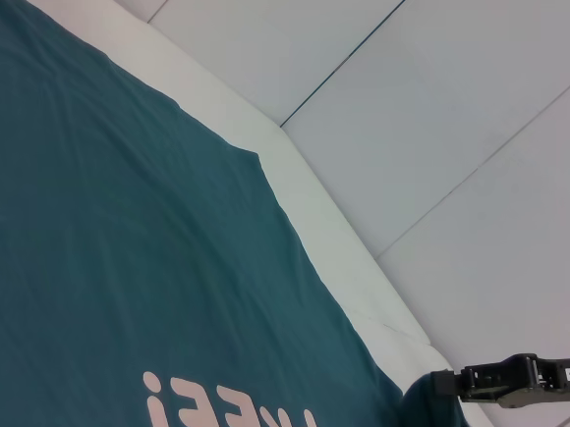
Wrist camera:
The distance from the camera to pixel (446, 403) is 51.0 centimeters.
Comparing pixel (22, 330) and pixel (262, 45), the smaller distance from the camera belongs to pixel (22, 330).
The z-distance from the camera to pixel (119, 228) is 42.0 centimeters.
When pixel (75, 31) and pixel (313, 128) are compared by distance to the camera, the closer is pixel (75, 31).
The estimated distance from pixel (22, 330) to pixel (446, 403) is 36.2 centimeters.
